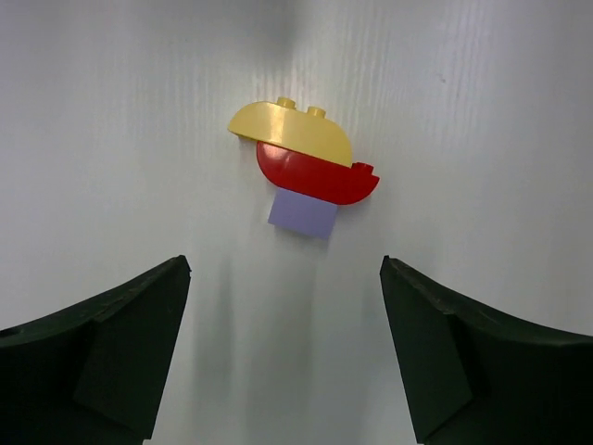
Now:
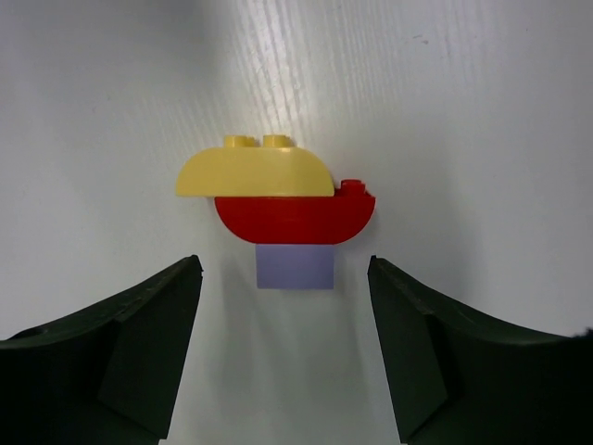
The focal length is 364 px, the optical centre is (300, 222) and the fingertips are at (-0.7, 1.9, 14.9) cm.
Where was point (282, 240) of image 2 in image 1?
[301, 190]
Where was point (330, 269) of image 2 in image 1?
[331, 223]
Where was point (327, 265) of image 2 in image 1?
[329, 220]
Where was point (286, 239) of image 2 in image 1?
[304, 190]
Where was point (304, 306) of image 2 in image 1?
[292, 257]
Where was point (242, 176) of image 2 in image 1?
[285, 131]
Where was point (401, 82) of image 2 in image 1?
[418, 103]
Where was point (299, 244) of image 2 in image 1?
[313, 197]
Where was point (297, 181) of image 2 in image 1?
[327, 148]
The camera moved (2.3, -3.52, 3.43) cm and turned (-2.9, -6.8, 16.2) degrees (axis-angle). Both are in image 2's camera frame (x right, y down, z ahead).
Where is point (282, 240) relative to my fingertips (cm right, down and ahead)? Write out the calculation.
Same point in image 1: (301, 190)
Lens distortion: small
With the camera's turn undone = (301, 190) rotated by (2.9, 6.8, -16.2) degrees = (332, 166)
Disparity in y = 166 − 240 = -74 px
Pixels from centre = 166 − 222 = -56 px
Depth = (focal length × move down − pixels from centre × move ahead) ÷ disparity = (364 × (-3.52) − (-56) × 3.43) ÷ (-74) = (-1281.28 − (-192.08)) ÷ (-74) = -1089.2 ÷ (-74) = 14.7 cm
Right of the camera = (x − centre x) × depth ÷ focal length = (282 − 300) × 14.7 ÷ 364 = -0.7 cm
Down from the camera = (y − centre y) × depth ÷ focal length = (240 − 222) × 14.7 ÷ 364 = 0.7 cm
Offset = (right, down, depth) − fingertips = (-0.7, 0.7, 14.7) − (-0.7, 1.9, 14.9) = (0.0, -1.2, -0.2) cm
If I closed now, would that point be between the fingertips? maybe
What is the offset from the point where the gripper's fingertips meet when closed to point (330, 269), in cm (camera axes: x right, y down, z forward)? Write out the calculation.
Same point in image 1: (331, 223)
Lens distortion: small
With the camera's turn undone = (331, 223) rotated by (2.9, 6.8, -16.2) degrees = (371, 190)
Disparity in y = 190 − 269 = -79 px
Pixels from centre = 190 − 222 = -32 px
Depth = (focal length × move down − pixels from centre × move ahead) ÷ disparity = (364 × (-3.52) − (-32) × 3.43) ÷ (-79) = (-1281.28 − (-109.76)) ÷ (-79) = -1171.52 ÷ (-79) = 14.8 cm
Right of the camera = (x − centre x) × depth ÷ focal length = (330 − 300) × 14.8 ÷ 364 = 1.2 cm
Down from the camera = (y − centre y) × depth ÷ focal length = (269 − 222) × 14.8 ÷ 364 = 1.9 cm
Offset = (right, down, depth) − fingertips = (1.2, 1.9, 14.8) − (-0.7, 1.9, 14.9) = (1.9, 0.0, -0.1) cm
If I closed now, would that point be between the fingertips? yes
